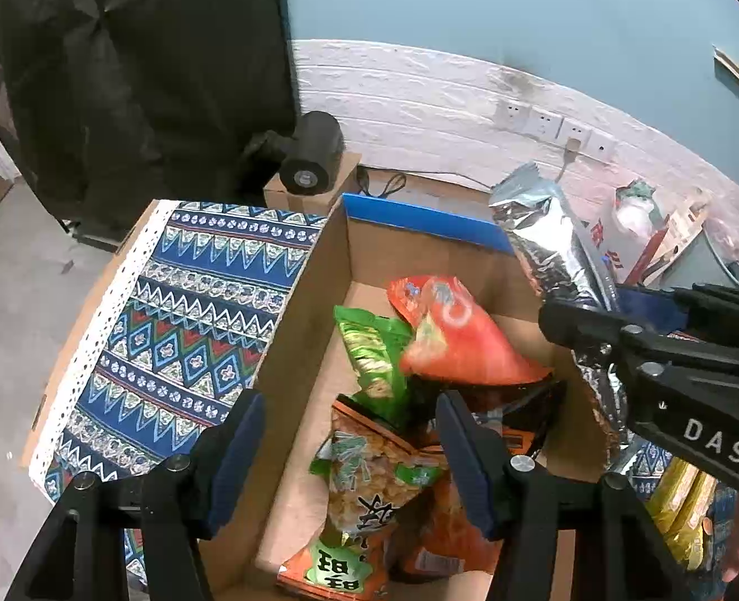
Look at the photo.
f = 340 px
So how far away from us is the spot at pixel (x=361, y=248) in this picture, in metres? 0.300 metres
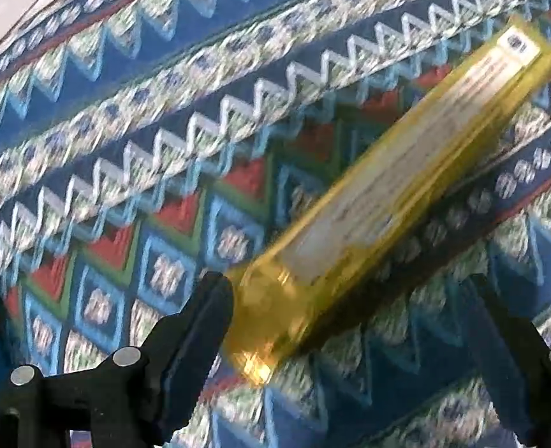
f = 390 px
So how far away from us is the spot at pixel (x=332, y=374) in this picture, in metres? 0.157 metres
